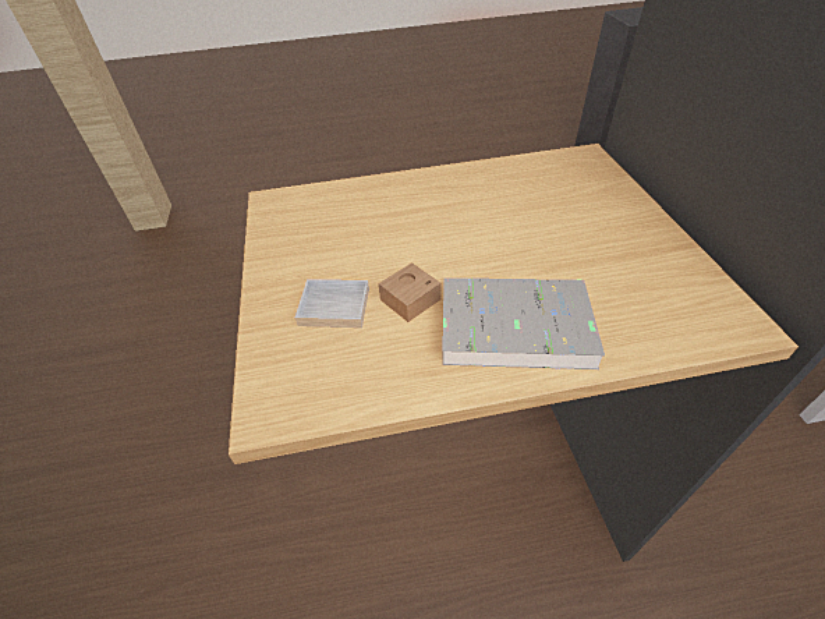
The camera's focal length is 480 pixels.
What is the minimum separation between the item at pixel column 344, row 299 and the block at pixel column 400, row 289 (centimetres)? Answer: 2.0 centimeters
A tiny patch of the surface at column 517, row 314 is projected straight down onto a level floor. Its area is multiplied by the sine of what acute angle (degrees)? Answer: 90 deg
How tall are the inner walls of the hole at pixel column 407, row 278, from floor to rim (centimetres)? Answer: 0.7 centimeters
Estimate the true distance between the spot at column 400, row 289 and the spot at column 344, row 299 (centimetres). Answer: 9.4 centimeters
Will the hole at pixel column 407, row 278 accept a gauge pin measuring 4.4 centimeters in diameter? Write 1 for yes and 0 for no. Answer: 0
